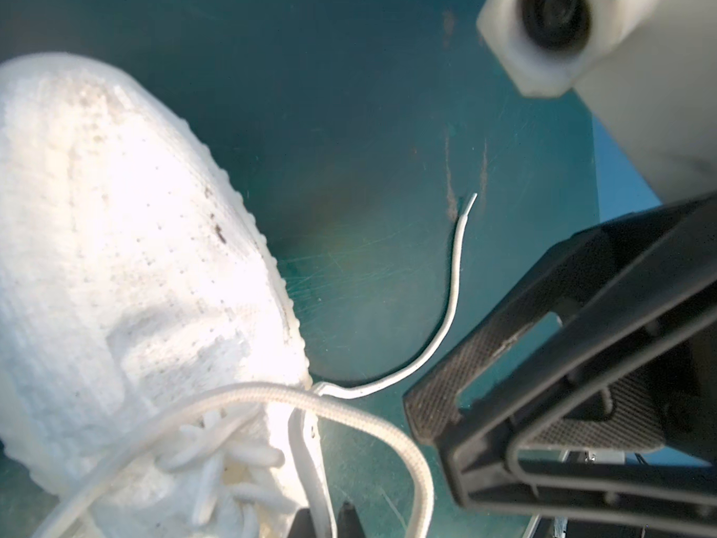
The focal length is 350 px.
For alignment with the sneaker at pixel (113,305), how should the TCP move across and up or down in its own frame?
5.2 centimeters left, 5.0 centimeters up

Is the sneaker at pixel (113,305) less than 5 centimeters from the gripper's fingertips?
no

